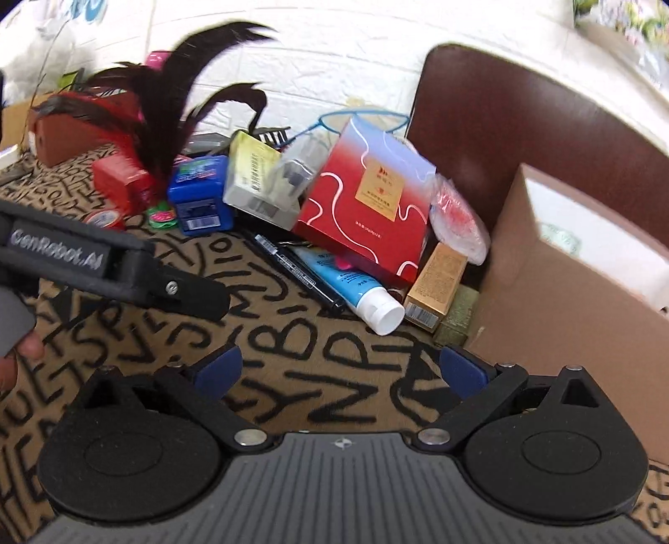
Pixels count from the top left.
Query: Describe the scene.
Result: A cluttered pile of small boxes, a tube, a marker and dark feathers sits on a brown surface covered in black letters. A larger open box stands on the right, with a white brick-patterned wall behind. Black gripper parts fill the foreground, and some fingertips show at the left edge.
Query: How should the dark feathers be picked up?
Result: Gently, by the base.
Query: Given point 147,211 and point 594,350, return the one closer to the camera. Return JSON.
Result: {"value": "point 594,350"}
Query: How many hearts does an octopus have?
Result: Three.
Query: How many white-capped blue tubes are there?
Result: Just one.
